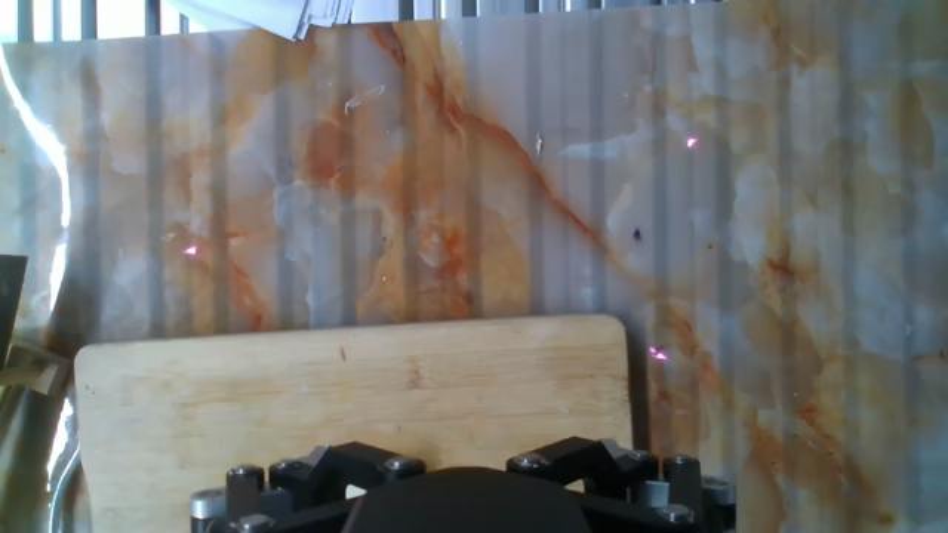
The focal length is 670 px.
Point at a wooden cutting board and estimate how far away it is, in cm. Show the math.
Position in the image: (371, 400)
Edges: (80, 442), (629, 405)
Size in pixels = sqrt((629 - 80)**2 + (442 - 405)**2) = 550 px
True size ~ 33.3 cm
Distance = focal length * true size / size in pixels = 670 * 33.3 / 550 = 40.6 cm
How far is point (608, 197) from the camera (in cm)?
42.7
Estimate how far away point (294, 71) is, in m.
0.42
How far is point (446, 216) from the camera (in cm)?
42.4
